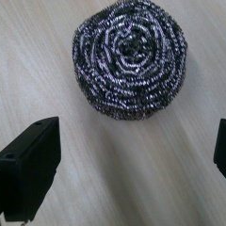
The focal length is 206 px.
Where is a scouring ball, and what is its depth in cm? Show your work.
Pixel: (130, 60)
Endpoints: (81, 88), (182, 30)
Apparent size = √((182 - 81)² + (88 - 30)²) = 116 px
Actual size ≈ 5.6 cm
Distance = focal length × actual size / apparent size = 206 × 5.6 / 116 = 9.9 cm
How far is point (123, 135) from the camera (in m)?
0.13
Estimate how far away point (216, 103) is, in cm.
12.6
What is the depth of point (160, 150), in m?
0.13
